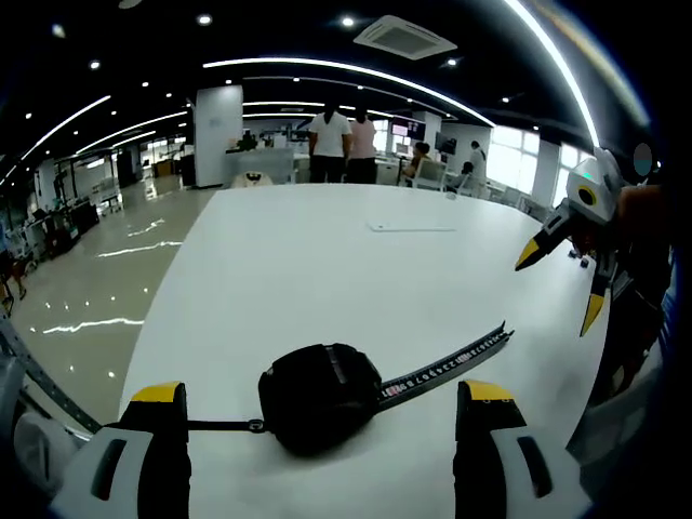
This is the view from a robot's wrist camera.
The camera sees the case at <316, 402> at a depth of 11.7 cm.
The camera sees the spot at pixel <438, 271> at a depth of 41.1 cm.
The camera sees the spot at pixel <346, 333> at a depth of 26.6 cm.
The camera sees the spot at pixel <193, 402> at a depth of 16.5 cm.
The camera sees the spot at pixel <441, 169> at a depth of 276.6 cm.
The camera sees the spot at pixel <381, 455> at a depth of 14.6 cm.
